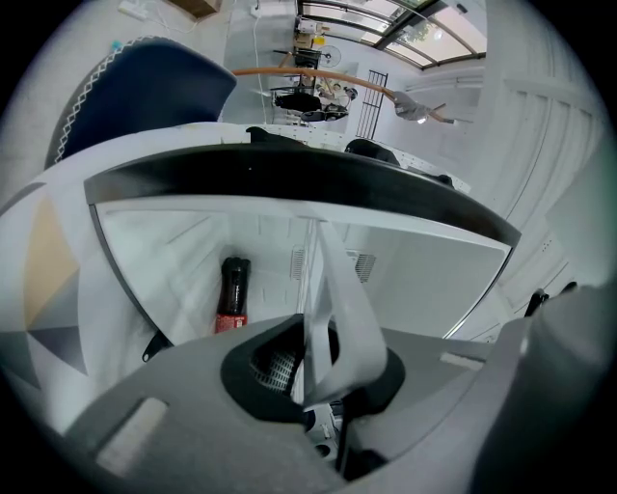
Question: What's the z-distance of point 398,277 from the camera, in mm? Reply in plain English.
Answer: In camera coordinates, point 398,277 has a depth of 301 mm.

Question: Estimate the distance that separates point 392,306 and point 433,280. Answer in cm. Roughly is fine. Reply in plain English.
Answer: The 3D distance between point 392,306 and point 433,280 comes to 13 cm.

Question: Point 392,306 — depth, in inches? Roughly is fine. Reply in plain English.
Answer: Point 392,306 sits 12 in from the camera.

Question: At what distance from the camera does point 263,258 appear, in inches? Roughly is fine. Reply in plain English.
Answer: Point 263,258 sits 12 in from the camera.

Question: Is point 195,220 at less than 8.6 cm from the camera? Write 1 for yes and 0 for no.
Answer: 0

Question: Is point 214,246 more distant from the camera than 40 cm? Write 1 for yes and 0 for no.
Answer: 0

